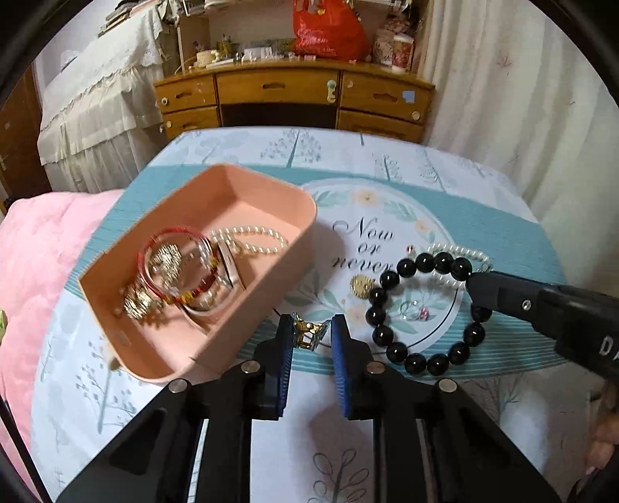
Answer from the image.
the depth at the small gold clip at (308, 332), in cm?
around 12.8 centimetres
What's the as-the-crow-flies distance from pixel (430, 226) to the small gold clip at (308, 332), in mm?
around 180 millimetres
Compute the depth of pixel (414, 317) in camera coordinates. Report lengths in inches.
around 6.6 inches
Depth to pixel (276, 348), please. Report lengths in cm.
around 9.5 centimetres
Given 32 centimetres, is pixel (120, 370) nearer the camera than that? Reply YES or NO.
YES
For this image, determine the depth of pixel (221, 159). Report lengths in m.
around 0.295 metres
